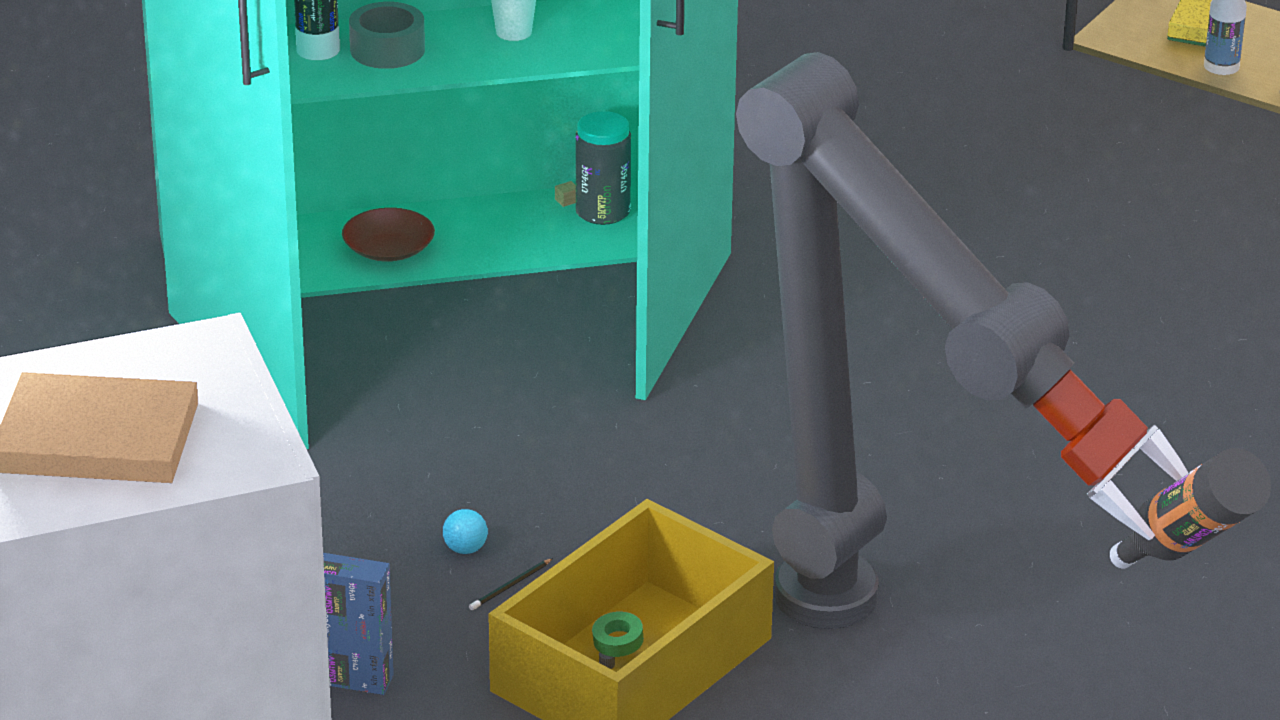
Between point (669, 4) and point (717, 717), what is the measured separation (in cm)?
93.1

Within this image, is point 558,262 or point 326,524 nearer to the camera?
point 326,524

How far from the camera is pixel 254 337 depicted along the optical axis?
15.831 ft

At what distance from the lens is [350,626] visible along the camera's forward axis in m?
4.354

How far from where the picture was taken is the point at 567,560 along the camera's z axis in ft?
14.536

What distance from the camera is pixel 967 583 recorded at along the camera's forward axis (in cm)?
459.6

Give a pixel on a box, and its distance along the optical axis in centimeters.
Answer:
(96, 426), 375.3 centimeters

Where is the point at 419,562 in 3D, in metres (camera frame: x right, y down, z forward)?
(-0.280, 0.257, 4.621)

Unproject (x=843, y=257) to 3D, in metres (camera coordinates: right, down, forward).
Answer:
(0.292, -0.147, 5.221)

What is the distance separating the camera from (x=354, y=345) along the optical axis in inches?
197.77

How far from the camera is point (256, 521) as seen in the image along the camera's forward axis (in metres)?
3.732

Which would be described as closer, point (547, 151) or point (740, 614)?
point (740, 614)

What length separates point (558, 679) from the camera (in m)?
4.312

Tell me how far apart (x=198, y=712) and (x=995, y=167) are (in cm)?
198.7

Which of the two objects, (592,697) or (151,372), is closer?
(151,372)

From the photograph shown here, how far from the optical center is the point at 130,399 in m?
3.793

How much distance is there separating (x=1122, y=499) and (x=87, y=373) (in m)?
1.163

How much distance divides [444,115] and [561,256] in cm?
27.0
